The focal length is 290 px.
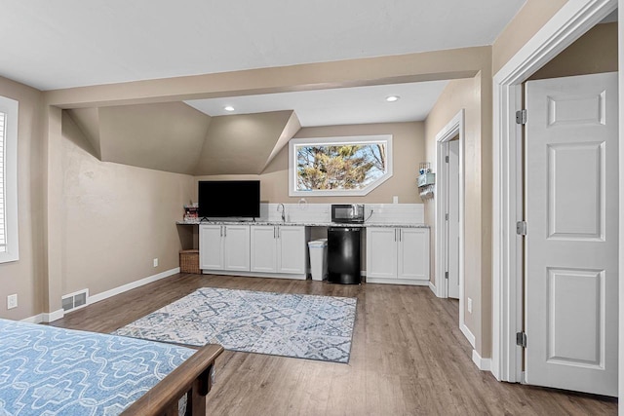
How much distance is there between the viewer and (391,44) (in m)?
2.19

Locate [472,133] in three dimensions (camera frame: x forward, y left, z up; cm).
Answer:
(238, -131, 60)

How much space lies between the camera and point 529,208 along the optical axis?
192 cm

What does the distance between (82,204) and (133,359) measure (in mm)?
3232

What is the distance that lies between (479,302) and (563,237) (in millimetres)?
718

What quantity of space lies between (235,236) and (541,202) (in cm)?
408

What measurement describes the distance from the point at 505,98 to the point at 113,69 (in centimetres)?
317

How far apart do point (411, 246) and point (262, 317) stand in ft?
7.74

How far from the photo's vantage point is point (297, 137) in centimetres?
507

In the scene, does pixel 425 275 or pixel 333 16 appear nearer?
pixel 333 16

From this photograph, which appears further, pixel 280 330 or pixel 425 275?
pixel 425 275

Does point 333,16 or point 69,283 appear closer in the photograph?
point 333,16

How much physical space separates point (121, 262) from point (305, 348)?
10.1 feet

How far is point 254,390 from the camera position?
190 centimetres

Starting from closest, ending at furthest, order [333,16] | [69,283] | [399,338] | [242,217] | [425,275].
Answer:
[333,16]
[399,338]
[69,283]
[425,275]
[242,217]

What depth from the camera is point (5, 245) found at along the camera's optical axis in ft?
8.97

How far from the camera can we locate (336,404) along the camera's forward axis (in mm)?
1760

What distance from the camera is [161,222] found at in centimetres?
477

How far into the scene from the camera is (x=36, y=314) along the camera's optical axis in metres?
3.02

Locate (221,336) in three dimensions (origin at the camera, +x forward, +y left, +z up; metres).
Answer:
(2.65, 0.82, -1.17)

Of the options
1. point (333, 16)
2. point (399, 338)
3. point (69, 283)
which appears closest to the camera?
point (333, 16)

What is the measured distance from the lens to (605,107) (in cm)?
177

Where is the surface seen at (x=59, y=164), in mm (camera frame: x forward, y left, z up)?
(3170, 2737, 476)
